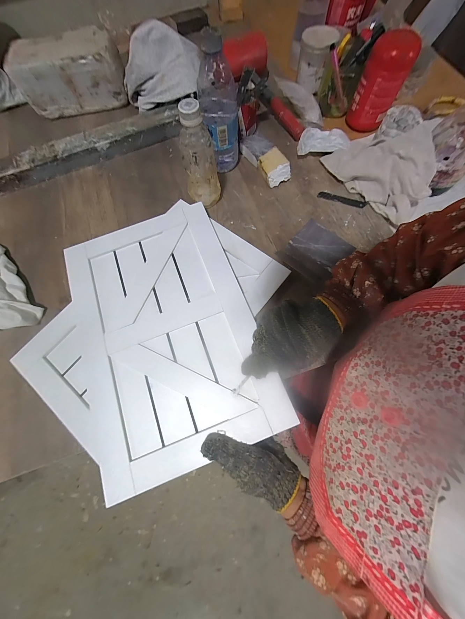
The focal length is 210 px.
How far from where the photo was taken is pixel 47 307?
0.390 m

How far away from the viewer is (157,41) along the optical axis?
47.0 cm

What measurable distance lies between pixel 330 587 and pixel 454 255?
1.217 ft

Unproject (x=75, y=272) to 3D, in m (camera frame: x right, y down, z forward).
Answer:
(-0.284, -0.068, 0.381)

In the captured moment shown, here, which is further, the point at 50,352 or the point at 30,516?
the point at 30,516

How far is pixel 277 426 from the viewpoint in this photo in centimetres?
28.8

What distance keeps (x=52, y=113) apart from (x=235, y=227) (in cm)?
60.3

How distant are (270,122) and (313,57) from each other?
0.550 feet

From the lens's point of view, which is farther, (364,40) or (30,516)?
(30,516)

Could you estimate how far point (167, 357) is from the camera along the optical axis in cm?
32.6

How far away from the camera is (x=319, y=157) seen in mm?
469

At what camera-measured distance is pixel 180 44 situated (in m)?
0.458

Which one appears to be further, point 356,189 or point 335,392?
point 356,189

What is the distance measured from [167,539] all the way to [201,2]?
2.239 metres

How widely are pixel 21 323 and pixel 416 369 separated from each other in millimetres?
547

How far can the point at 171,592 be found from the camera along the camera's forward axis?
0.899 m

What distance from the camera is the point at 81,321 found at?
14.07 inches

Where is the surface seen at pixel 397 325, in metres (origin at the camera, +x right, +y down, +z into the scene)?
(0.168, 0.016, 0.213)

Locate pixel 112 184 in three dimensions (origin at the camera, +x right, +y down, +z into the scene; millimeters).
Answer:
(-273, -285, 479)

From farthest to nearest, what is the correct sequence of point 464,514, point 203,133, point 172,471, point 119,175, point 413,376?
1. point 119,175
2. point 203,133
3. point 172,471
4. point 413,376
5. point 464,514

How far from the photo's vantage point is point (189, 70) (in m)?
0.468

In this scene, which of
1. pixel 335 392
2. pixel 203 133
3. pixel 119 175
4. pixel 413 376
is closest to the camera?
pixel 413 376

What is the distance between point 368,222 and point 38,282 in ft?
2.164
